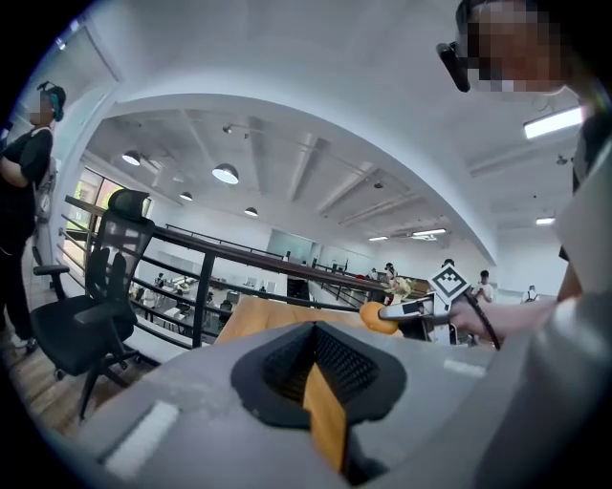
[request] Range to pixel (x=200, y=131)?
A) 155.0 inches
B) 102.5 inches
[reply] B
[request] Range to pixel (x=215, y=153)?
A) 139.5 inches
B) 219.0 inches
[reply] A
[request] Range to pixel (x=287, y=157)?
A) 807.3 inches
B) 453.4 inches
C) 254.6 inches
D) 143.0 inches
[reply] D
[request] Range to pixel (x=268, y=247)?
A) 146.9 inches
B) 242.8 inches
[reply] B
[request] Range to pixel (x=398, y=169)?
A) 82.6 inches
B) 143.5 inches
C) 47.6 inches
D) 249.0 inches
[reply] C
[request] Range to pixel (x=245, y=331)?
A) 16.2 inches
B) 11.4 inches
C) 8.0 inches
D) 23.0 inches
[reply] A
